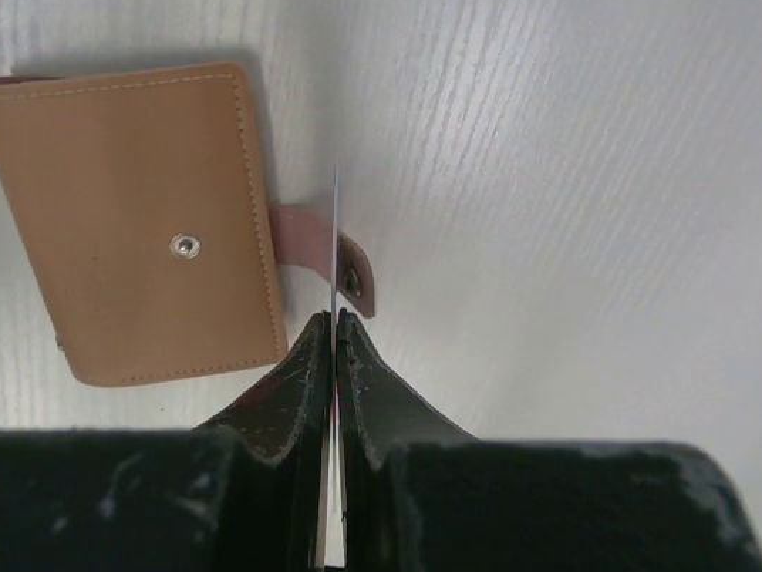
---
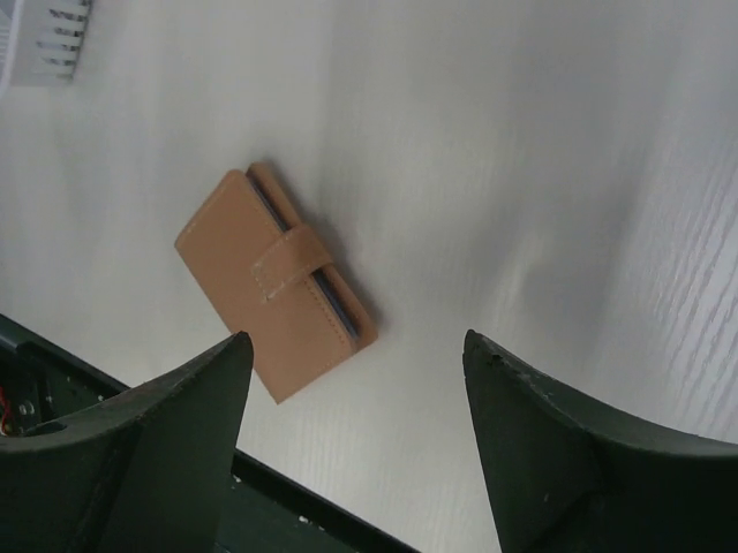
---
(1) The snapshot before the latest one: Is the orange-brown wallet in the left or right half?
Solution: left
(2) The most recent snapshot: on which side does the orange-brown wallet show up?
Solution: left
